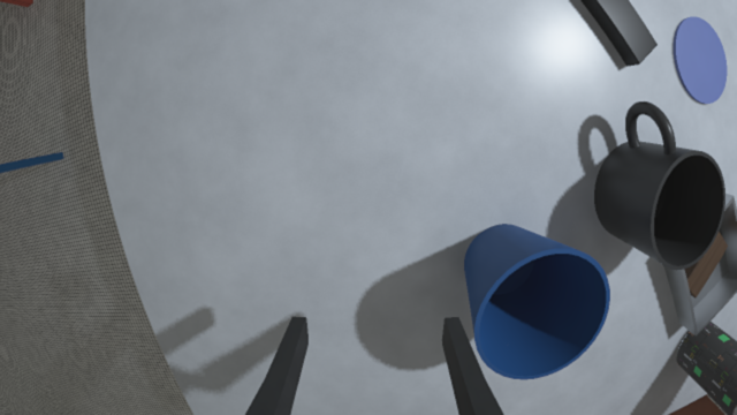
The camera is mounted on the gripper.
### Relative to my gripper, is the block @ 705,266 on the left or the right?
Right.

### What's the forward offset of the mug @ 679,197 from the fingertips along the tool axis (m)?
Around 0.092 metres.

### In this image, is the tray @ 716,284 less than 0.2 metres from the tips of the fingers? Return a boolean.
False

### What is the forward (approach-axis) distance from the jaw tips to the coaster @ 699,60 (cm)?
Around 11.7 centimetres.

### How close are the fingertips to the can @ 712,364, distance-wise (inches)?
Around 15.0 inches.

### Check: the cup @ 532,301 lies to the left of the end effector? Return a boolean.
False

